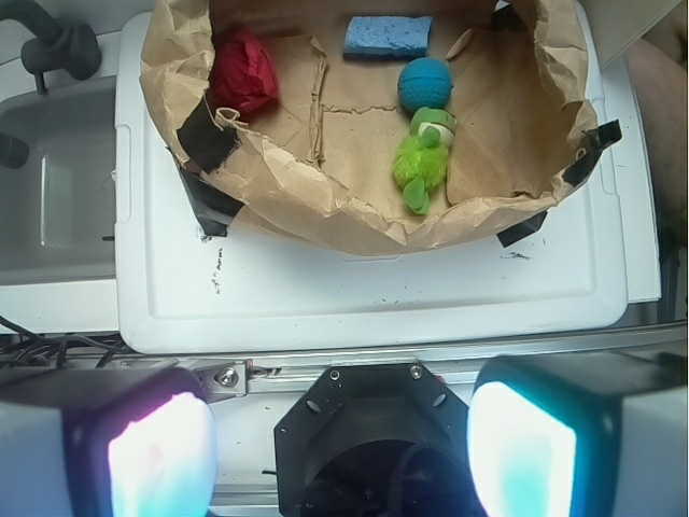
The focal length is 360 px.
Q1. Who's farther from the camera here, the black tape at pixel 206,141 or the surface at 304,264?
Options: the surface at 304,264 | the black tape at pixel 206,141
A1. the surface at 304,264

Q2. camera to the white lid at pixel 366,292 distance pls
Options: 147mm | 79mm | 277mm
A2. 277mm

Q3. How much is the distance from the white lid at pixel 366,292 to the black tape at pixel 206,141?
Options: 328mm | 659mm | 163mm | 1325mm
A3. 163mm

